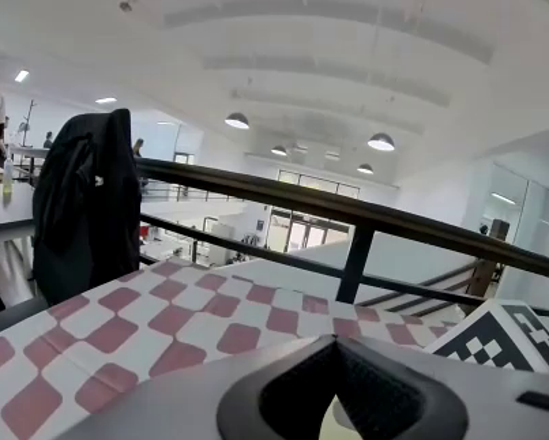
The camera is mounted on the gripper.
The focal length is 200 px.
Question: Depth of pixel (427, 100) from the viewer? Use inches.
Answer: Pixel (427, 100) sits about 111.8 inches away.

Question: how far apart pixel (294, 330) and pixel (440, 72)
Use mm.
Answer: The distance is about 3889 millimetres.

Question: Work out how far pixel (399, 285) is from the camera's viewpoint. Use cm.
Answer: Depth: 53.7 centimetres.

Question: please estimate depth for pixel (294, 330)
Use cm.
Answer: Somewhere near 38.0 centimetres.

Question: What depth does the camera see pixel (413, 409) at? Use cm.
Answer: Its depth is about 3.8 centimetres.

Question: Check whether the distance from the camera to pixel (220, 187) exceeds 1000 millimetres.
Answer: no

